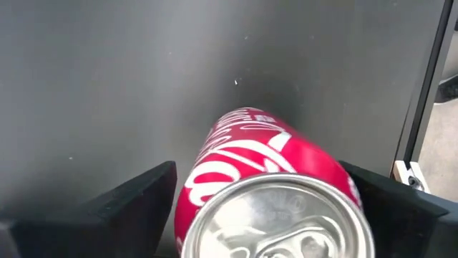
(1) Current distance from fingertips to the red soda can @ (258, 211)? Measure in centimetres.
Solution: 4.8cm
